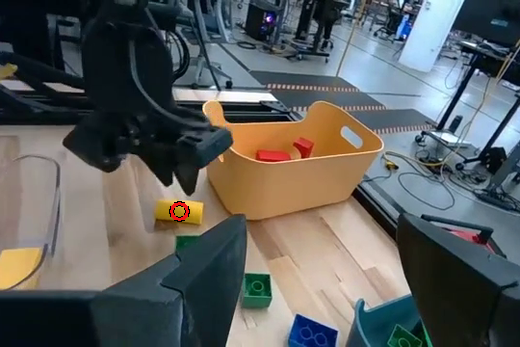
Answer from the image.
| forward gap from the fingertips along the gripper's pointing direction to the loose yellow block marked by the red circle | 27 cm. |
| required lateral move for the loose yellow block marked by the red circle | Left. |
